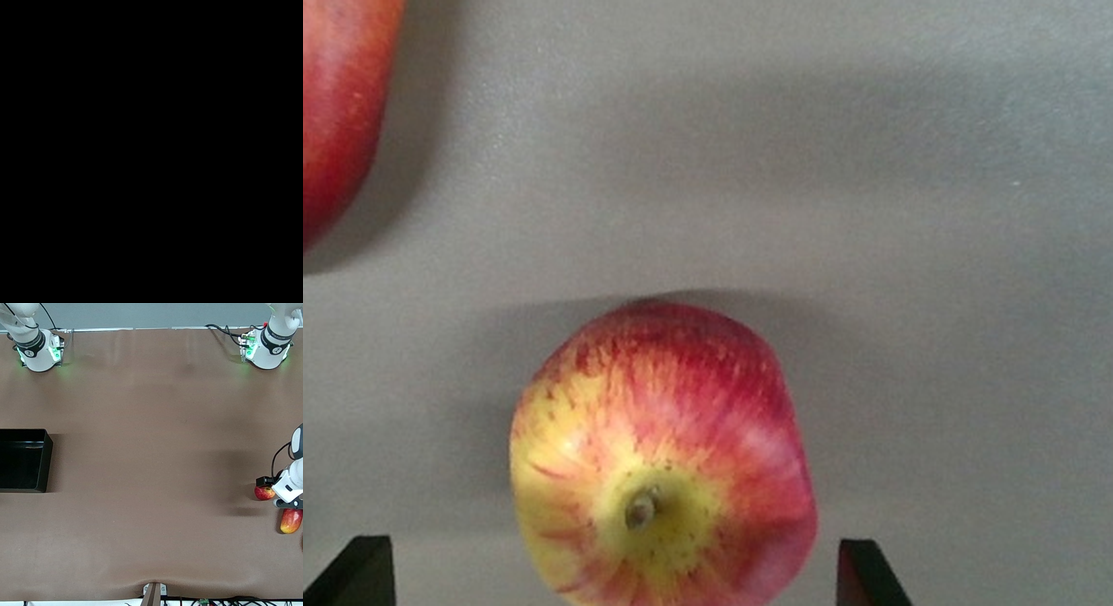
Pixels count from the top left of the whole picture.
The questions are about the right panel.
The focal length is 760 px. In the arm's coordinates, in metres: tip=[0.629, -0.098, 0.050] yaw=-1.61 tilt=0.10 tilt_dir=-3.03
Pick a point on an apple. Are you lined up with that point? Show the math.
Apple: pixel (661, 469)
Where the gripper would land: (615, 580)
Offset right in the image ≈ 0.010 m
Offset up in the image ≈ 0.029 m
Image right, in the arm's axes = (cos(yaw), sin(yaw)) = (cos(-1.61), sin(-1.61)) = (-0.039, -0.999)
Image up, in the arm's axes = (-sin(yaw), cos(yaw)) = (0.999, -0.039)
Move = offset right * image right + offset up * image up = 0.010 * (-0.039, -0.999) + 0.029 * (0.999, -0.039) = (0.029, -0.011) m
Target = tip + move = (0.629, -0.098) + (0.029, -0.011) = (0.658, -0.109) m
Distance to move = sqrt(0.029^2 + (-0.011)^2) = 0.031 m
Lined up (within 0.02 m)? 0.031 >= 0.02, so no
